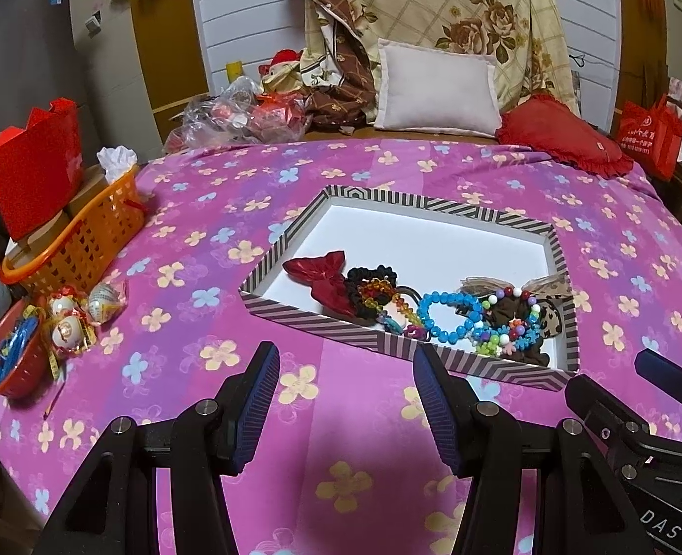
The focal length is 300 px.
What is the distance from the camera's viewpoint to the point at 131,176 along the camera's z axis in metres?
0.427

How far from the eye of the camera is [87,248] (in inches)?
14.33

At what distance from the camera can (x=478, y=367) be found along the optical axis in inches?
8.97

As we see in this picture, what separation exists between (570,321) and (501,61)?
1041 millimetres

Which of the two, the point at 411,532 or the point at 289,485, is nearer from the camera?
the point at 411,532

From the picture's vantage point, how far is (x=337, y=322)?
0.845 ft

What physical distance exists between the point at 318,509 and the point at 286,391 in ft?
0.355

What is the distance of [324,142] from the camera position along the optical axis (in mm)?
700

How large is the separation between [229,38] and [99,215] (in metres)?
0.983

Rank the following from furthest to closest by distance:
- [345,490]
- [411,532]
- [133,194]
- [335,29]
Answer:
[335,29] > [133,194] > [345,490] > [411,532]

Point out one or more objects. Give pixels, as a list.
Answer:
- red bag [652, 135]

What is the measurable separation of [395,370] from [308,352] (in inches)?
3.25

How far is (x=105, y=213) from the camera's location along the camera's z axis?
39.3cm

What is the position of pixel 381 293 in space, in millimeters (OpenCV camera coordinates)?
(40, 16, 302)

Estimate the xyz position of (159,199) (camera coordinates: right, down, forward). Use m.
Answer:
(-0.390, -0.167, 0.554)

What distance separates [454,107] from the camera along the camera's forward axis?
0.775 meters

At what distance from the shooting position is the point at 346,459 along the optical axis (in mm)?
204
